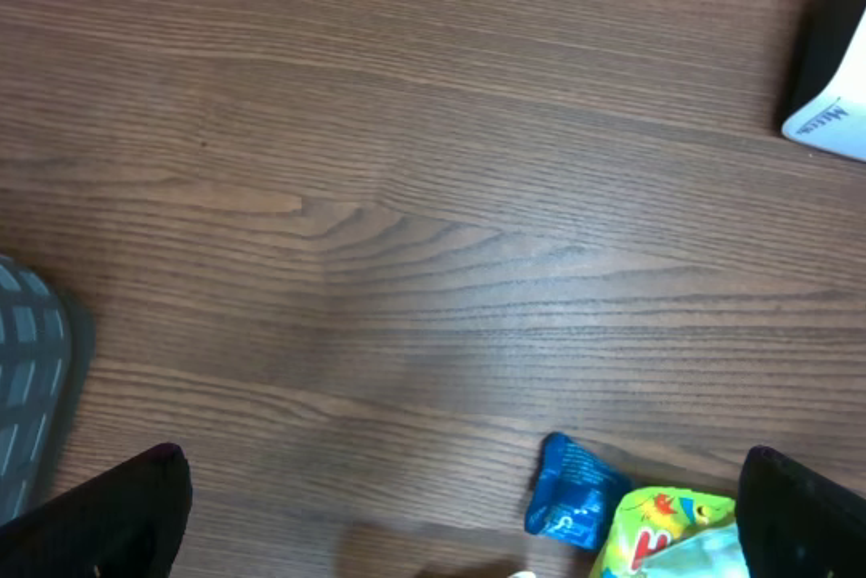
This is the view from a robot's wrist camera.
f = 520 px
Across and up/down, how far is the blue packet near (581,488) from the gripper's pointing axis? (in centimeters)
7.5 right, 17.1 down
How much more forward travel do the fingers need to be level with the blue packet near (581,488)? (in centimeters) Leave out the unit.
15.7
